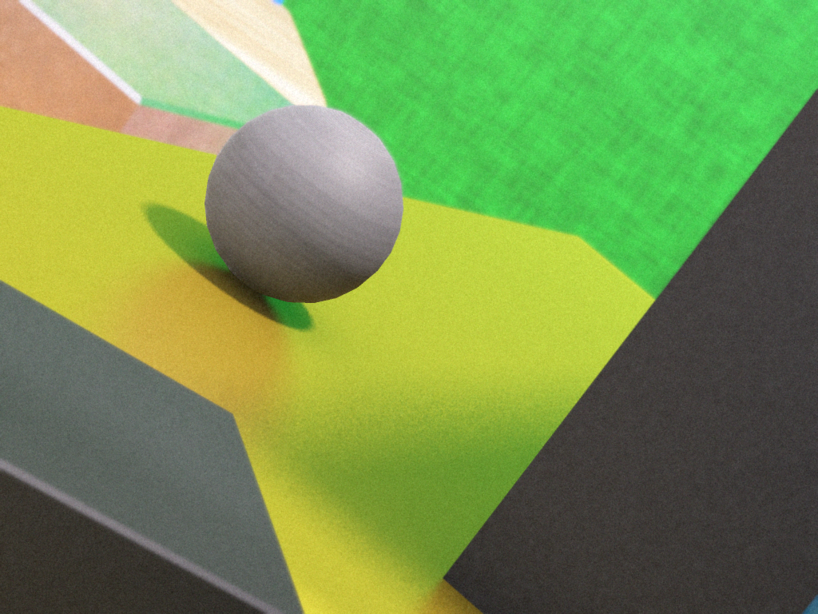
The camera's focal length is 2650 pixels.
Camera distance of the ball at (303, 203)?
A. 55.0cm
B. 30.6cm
A
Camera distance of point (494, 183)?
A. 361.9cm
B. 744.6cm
A
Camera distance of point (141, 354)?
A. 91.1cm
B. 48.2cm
B
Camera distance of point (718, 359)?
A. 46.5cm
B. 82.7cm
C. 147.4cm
A
